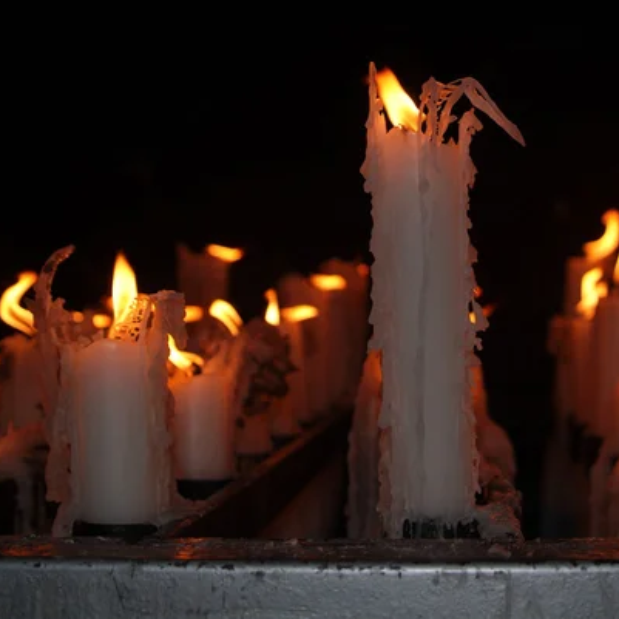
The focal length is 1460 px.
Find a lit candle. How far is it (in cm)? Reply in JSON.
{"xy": [423, 297], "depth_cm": 80.3}
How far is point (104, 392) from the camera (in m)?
0.87
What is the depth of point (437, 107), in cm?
80.5
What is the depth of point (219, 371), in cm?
110.5
